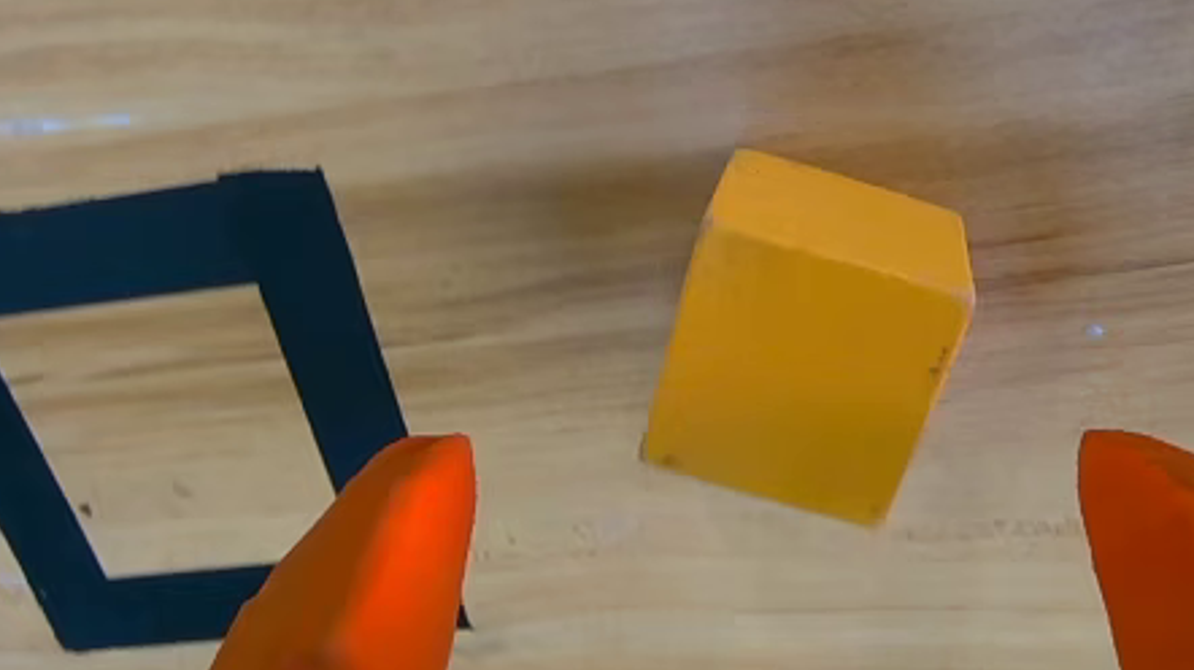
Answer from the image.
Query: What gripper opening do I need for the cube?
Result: 0.038 m, roughly.
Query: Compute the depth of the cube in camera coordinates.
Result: It's roughly 0.146 m from the lens.
